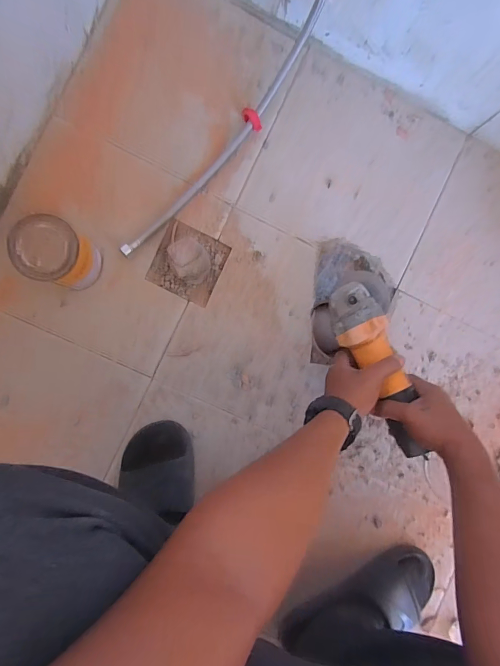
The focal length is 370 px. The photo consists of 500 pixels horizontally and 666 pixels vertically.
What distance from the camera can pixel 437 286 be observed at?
0.617 metres

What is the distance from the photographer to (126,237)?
1.851 feet

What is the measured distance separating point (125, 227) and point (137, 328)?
155 mm

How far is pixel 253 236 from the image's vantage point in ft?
1.927

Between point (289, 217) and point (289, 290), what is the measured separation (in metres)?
0.117

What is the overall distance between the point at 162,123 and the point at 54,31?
0.539 feet

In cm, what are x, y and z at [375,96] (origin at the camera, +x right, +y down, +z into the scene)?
(20.8, -39.1, 61.0)

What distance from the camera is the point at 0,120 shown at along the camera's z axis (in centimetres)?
48.1

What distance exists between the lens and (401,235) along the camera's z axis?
607 millimetres

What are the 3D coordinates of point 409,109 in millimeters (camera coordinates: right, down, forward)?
(266, -371, 612)

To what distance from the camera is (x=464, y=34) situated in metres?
0.480

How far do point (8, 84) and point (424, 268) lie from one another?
0.643 m

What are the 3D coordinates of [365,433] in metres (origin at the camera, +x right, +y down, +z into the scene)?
(0.192, 0.167, 0.599)

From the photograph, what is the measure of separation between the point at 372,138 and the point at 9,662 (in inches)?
28.34

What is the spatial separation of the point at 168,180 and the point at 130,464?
16.94 inches

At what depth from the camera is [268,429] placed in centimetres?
58.4

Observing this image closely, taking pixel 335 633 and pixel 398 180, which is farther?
pixel 398 180

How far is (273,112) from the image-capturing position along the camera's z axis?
1.931 feet

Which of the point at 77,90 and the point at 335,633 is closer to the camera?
the point at 335,633

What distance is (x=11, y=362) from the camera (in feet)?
1.803

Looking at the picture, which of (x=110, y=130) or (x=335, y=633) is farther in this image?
(x=110, y=130)
